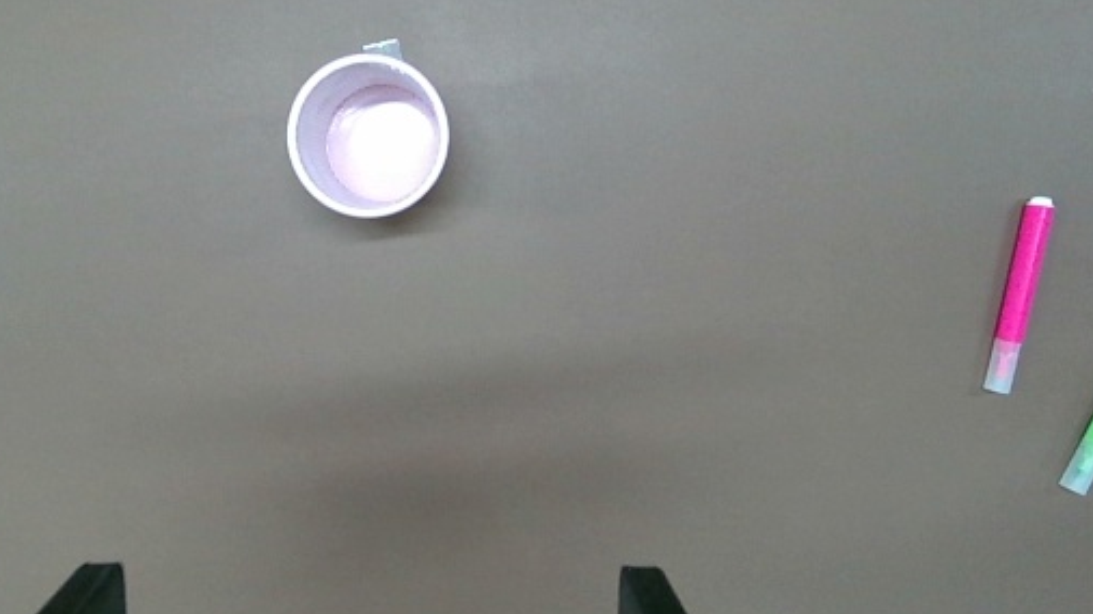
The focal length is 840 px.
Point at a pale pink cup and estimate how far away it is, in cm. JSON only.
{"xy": [370, 135], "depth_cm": 54.7}
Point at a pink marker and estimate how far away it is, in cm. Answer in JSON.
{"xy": [1020, 297], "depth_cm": 54.1}
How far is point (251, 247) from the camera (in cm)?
56.9
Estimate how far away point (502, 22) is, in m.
0.55
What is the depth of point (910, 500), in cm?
56.6
